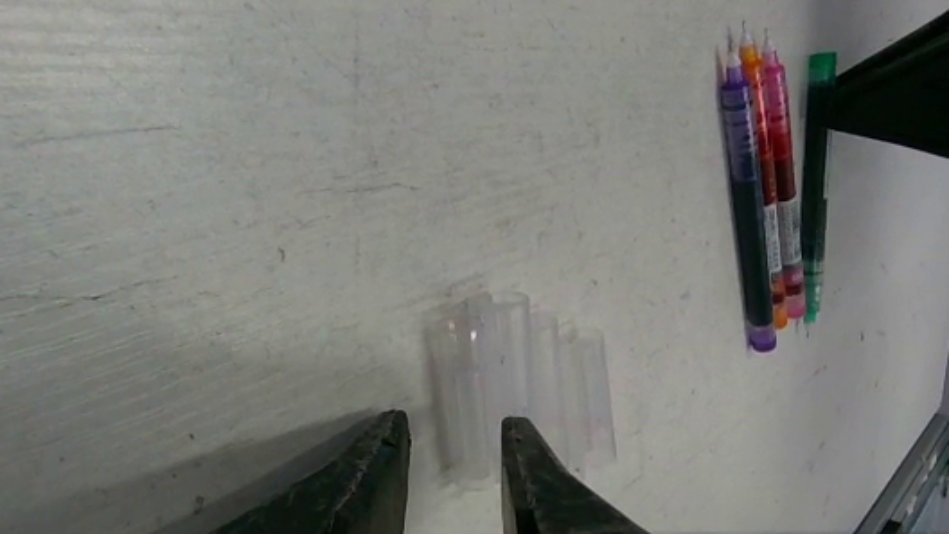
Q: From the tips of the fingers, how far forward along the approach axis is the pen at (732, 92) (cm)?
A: 13.1 centimetres
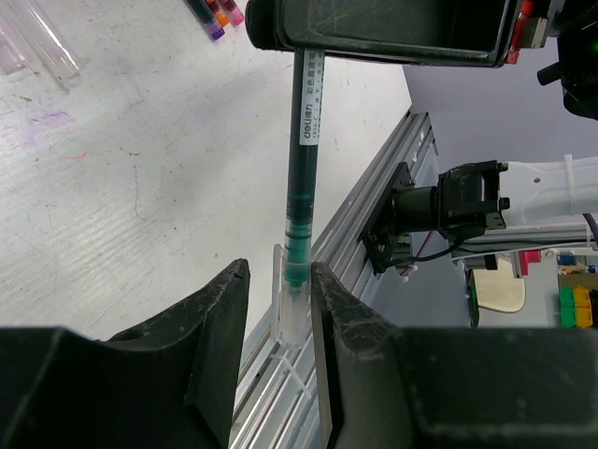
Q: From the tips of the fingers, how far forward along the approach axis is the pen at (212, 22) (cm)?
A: 20.1 centimetres
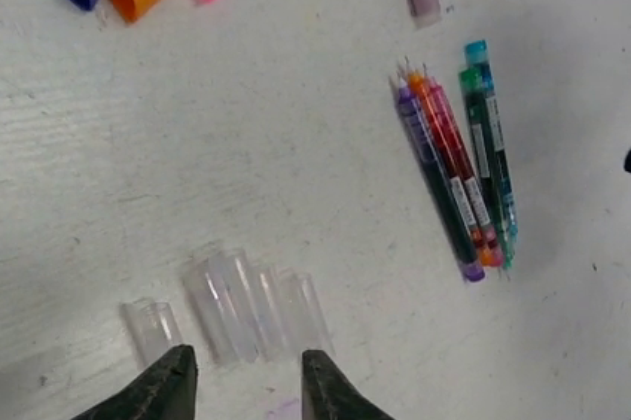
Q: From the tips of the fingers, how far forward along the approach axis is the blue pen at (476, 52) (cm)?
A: 21.5 centimetres
